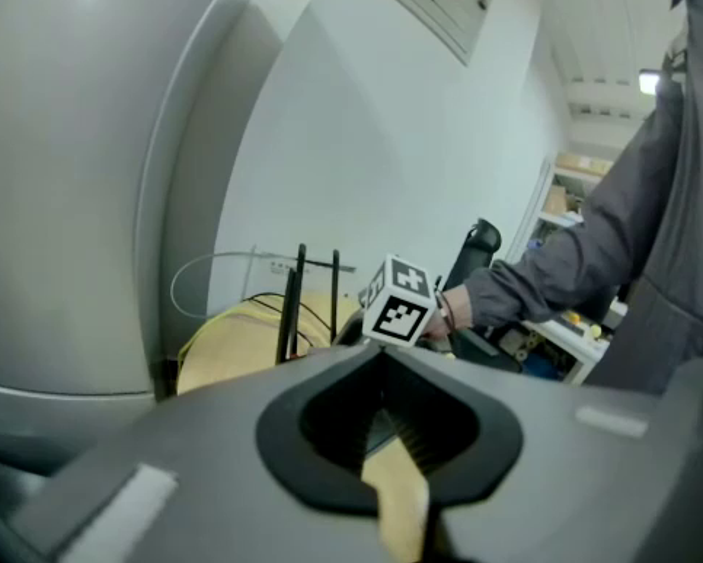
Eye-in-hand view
deeper object, the spot at <351, 256> vs the spot at <272, 220>: The spot at <351, 256>
deeper object, the spot at <514, 310> vs the spot at <216, 147>: The spot at <216, 147>
deeper object, the spot at <258, 92> vs the spot at <219, 182>: The spot at <219, 182>
camera depth of the spot at <492, 217>: 133.6 centimeters
the spot at <258, 92> distance from the spot at <272, 220>: 30.0 centimeters
the spot at <351, 256> to the spot at <514, 310> straight line: 48.1 centimeters
